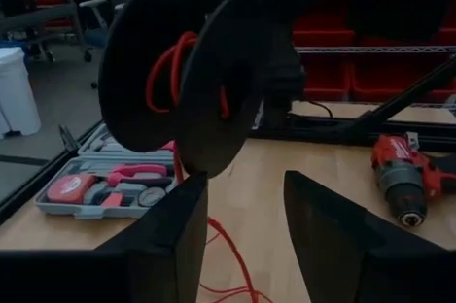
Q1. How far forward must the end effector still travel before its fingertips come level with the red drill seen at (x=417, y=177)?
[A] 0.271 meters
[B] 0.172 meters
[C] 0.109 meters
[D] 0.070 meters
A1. A

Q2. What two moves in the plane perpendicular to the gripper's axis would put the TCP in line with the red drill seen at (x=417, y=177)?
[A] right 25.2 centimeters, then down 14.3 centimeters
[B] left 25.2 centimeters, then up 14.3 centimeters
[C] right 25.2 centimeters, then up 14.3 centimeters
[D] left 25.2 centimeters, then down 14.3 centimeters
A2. A

